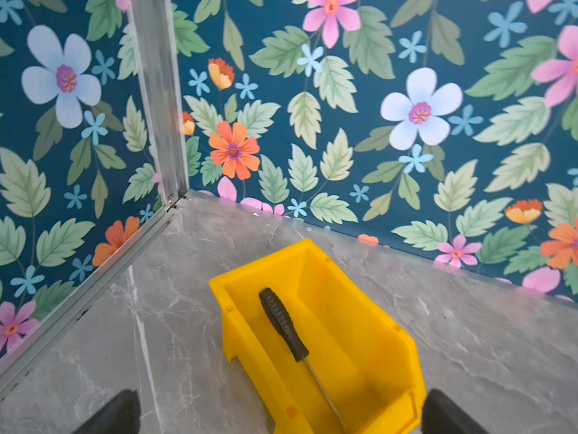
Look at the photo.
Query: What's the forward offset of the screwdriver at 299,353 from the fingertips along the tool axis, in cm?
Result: 14.9
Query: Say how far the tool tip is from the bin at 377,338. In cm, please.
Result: 20.0
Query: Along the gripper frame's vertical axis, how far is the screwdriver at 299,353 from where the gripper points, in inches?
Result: down by 5.4
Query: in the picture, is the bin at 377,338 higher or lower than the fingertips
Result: higher
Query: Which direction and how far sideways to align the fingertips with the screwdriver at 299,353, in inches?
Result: right by 0.7
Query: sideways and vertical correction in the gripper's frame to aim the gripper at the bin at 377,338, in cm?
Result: right by 8.9; down by 11.1
